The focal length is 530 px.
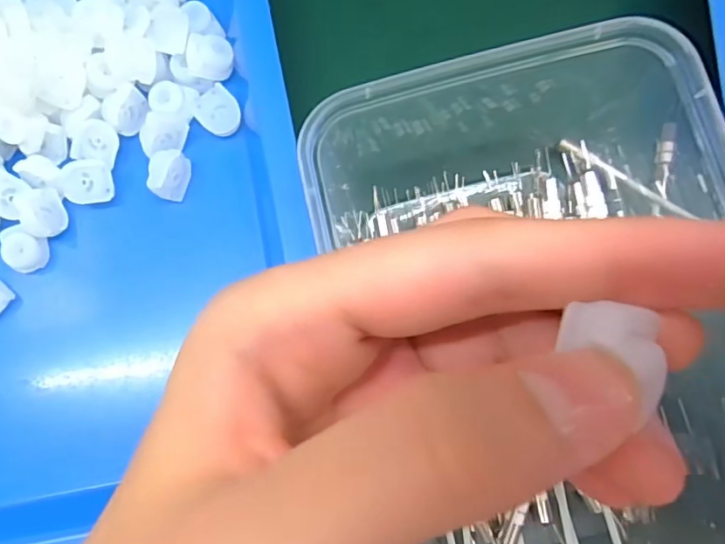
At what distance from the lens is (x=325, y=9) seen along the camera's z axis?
0.237 metres

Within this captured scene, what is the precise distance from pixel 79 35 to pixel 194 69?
4.5 cm

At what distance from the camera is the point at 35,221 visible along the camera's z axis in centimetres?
20.0

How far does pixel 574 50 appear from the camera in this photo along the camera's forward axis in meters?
0.163

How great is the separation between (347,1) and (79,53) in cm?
11.2

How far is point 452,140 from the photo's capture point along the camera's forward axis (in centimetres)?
21.7

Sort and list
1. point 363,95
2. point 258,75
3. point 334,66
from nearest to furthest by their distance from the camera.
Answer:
point 363,95, point 258,75, point 334,66

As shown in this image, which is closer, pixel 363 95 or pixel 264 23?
pixel 363 95

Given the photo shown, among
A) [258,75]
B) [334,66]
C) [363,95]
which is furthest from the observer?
[334,66]

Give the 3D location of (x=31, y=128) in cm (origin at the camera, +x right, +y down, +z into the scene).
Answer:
(-12.9, -5.5, 20.1)

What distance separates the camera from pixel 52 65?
7.87 inches

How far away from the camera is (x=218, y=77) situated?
8.49 inches

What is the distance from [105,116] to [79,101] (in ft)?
0.033

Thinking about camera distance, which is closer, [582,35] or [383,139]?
[582,35]

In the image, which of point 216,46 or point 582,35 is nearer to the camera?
point 582,35

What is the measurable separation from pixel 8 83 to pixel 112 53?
3.9 cm

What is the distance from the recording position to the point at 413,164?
217 millimetres

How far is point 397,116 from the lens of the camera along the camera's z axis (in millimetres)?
224

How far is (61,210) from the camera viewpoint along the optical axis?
20.7cm

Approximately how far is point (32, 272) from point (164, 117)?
82 millimetres

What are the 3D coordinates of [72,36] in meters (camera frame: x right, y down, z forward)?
(-0.113, -0.091, 0.206)

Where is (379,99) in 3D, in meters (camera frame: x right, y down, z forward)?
(0.004, -0.050, 0.159)
